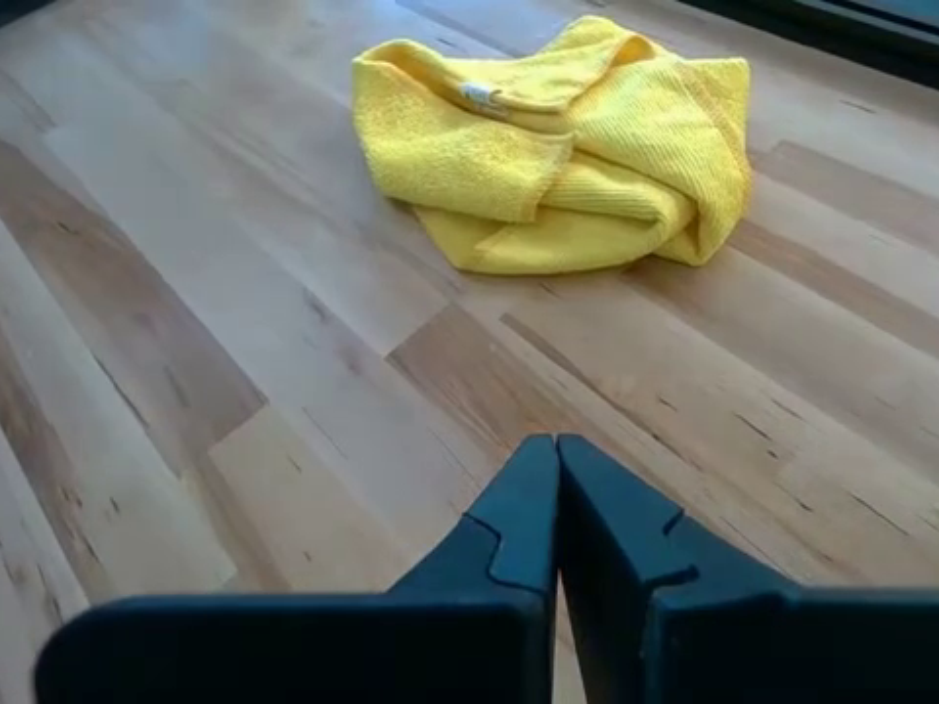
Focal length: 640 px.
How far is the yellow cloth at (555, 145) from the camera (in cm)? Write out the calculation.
Real size ≈ 16.7 cm
Endpoints: (367, 156), (744, 136)
Apparent size = √((744 − 367)² + (156 − 136)²) = 378 px
Depth = focal length × real size / apparent size = 640 × 16.7 / 378 = 28.3 cm
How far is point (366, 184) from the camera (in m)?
0.317
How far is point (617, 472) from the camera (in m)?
0.088
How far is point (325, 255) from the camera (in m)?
0.293
